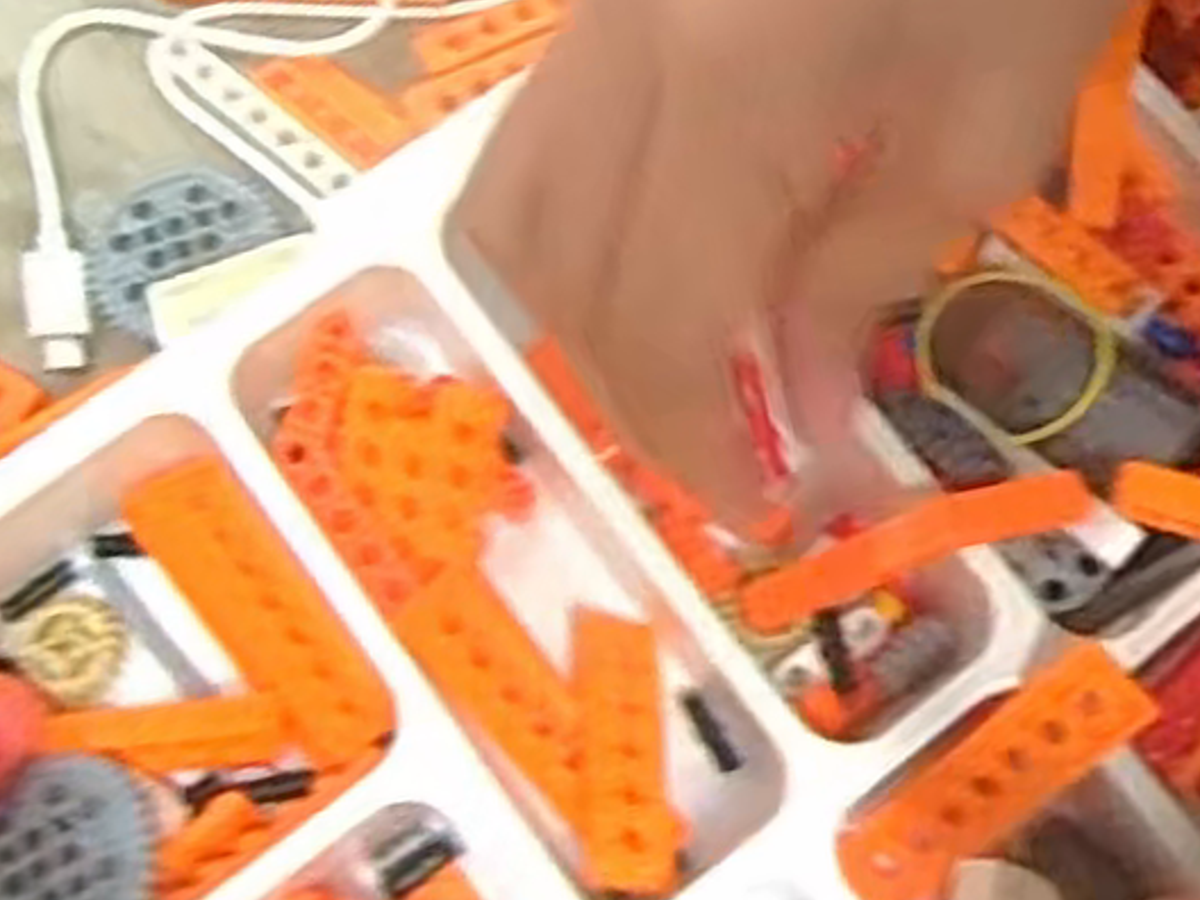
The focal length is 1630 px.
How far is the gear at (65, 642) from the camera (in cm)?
30.8
